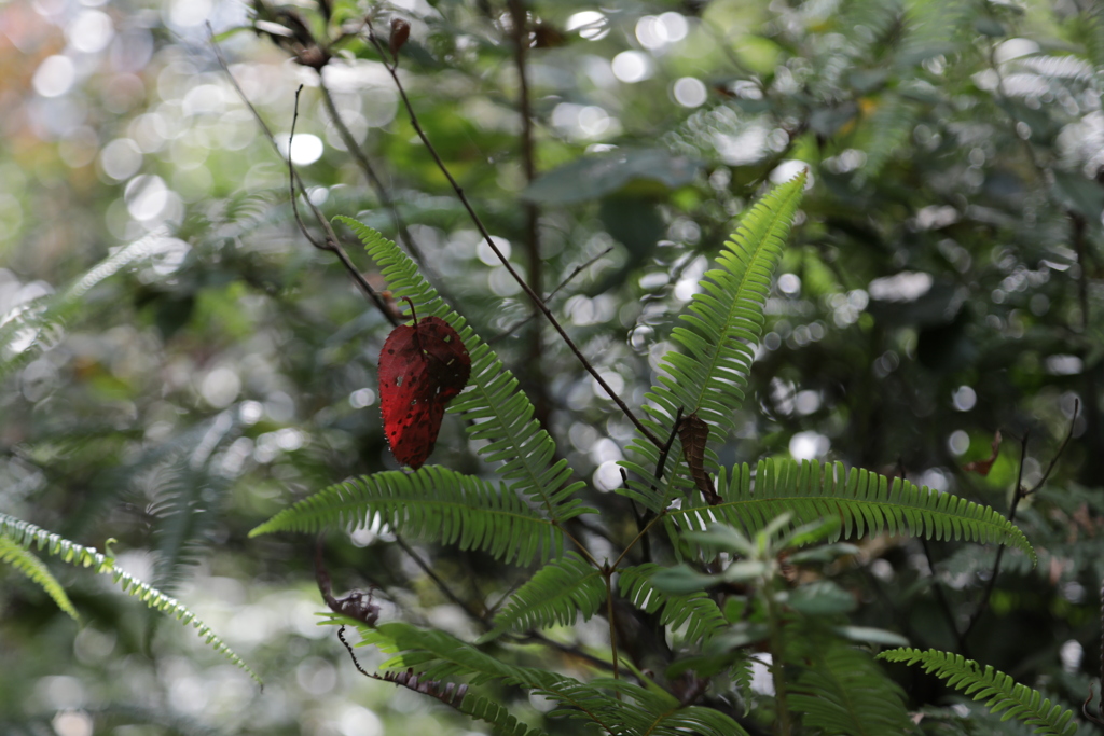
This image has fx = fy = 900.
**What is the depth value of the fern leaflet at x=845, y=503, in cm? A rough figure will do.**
Approx. 39 cm.

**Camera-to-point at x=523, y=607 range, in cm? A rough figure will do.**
Approx. 41 cm.

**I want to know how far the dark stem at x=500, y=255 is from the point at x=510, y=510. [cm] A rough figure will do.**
Approx. 12 cm.

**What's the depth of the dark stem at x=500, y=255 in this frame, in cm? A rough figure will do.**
Approx. 43 cm.

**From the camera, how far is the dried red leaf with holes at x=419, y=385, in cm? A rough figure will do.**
Approx. 41 cm.

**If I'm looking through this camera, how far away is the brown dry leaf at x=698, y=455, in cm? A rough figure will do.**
Approx. 39 cm.

